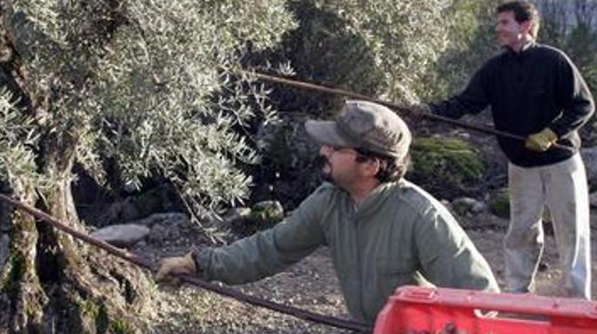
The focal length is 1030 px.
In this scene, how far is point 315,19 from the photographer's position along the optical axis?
1203 cm

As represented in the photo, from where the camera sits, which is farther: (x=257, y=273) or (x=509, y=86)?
(x=509, y=86)

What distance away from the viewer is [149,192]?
1259cm

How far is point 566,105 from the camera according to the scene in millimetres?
6340

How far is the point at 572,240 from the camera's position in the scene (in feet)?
21.6

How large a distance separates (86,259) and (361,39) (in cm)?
491

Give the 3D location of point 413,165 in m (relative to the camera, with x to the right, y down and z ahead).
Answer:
(1.40, -0.01, 12.57)

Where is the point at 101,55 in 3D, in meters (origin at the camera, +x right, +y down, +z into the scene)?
(-1.08, -0.61, 5.60)

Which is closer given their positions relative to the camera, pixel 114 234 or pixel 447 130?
pixel 114 234

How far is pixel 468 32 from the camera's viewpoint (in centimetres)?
1763

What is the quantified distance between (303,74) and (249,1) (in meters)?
6.63

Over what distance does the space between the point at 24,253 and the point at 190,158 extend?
159cm

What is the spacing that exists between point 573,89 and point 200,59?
7.76 feet

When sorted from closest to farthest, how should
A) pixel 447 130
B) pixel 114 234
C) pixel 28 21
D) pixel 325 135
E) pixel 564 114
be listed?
pixel 325 135, pixel 28 21, pixel 564 114, pixel 114 234, pixel 447 130

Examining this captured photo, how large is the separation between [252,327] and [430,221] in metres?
4.35

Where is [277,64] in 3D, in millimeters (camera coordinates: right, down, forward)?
(-260, -1262, 12640)

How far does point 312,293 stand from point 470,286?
5.16 metres

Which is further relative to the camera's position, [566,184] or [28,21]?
[566,184]

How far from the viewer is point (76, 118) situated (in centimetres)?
591

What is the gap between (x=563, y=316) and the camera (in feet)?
10.1

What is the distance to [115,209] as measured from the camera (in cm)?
1249

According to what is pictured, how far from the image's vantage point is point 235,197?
21.3ft

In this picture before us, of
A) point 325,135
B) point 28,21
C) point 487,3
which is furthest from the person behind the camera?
point 487,3
